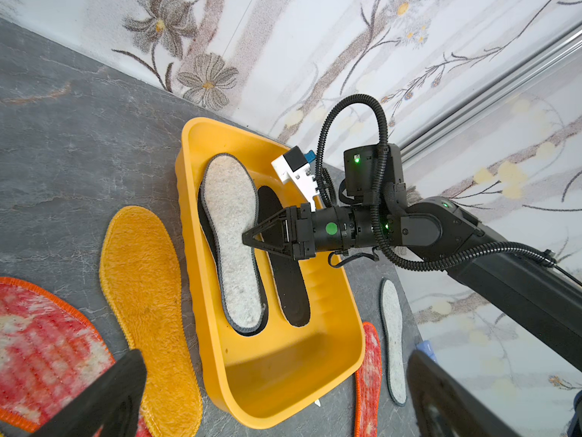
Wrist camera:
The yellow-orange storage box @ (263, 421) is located 18.2 centimetres from the end effector's fingertips.
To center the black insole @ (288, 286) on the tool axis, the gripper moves 1.6 centimetres right and 18.0 centimetres down.
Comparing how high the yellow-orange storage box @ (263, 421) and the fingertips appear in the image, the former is lower.
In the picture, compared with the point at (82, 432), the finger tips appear higher.
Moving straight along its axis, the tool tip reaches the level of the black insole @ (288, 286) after 25.0 centimetres.
